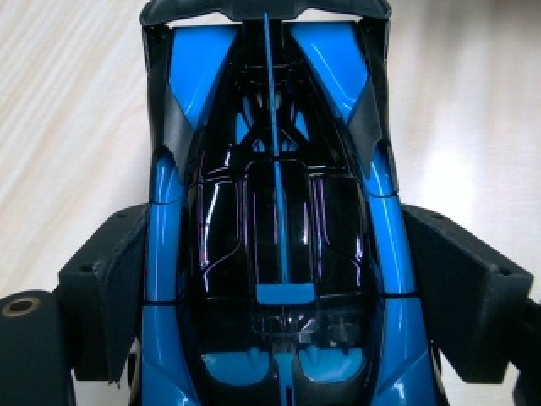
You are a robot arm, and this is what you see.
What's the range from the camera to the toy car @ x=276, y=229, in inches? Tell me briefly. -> The range from the camera to the toy car @ x=276, y=229 is 3.2 in.
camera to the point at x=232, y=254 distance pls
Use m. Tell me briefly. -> The point at x=232, y=254 sits 0.080 m from the camera.
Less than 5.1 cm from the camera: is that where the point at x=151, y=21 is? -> no
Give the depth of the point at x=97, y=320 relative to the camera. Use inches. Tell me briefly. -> The camera is separated from the point at x=97, y=320 by 2.5 in.
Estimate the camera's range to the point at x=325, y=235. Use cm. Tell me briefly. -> The camera sees the point at x=325, y=235 at a depth of 8.2 cm.
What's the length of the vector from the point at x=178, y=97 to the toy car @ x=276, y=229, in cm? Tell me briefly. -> As the crow flies, the point at x=178, y=97 to the toy car @ x=276, y=229 is 4.0 cm.
